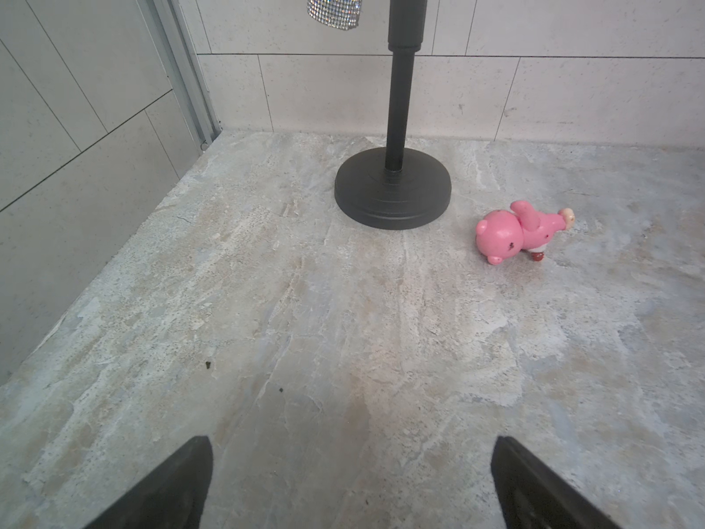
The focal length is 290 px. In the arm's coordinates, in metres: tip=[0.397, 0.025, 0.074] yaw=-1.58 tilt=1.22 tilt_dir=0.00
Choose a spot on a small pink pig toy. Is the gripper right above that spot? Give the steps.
Small pink pig toy: at (510, 232)
Spot straight below the gripper: (358, 485)
Offset right in the image ≈ 0.111 m
Offset up in the image ≈ 0.135 m
Image right, in the arm's axes = (cos(yaw), sin(yaw)) = (cos(-1.58), sin(-1.58)) = (-0.009, -1.000)
Image up, in the arm's axes = (-sin(yaw), cos(yaw)) = (1.000, -0.009)
Move = offset right × image right + offset up × image up = 0.111 × (-0.009, -1.000) + 0.135 × (1.000, -0.009) = (0.134, -0.112) m
New position = tip + move = (0.397, 0.025) + (0.134, -0.112) = (0.531, -0.087) m
Distance to move = √(0.134² + (-0.112)²) = 0.175 m
Lined up (within 0.02 m)? 0.175 ≥ 0.02, so no
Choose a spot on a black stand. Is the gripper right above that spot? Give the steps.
Black stand: at (393, 182)
Spot straight below the gripper: (358, 485)
Offset right in the image ≈ 0.036 m
Offset up in the image ≈ 0.217 m
Image right, in the arm's axes = (cos(yaw), sin(yaw)) = (cos(-1.58), sin(-1.58)) = (-0.009, -1.000)
Image up, in the arm's axes = (-sin(yaw), cos(yaw)) = (1.000, -0.009)
Move = offset right × image right + offset up × image up = 0.036 × (-0.009, -1.000) + 0.217 × (1.000, -0.009) = (0.217, -0.038) m
New position = tip + move = (0.397, 0.025) + (0.217, -0.038) = (0.614, -0.013) m
Distance to move = √(0.217² + (-0.038)²) = 0.220 m
Lined up (within 0.02 m)? 0.220 ≥ 0.02, so no
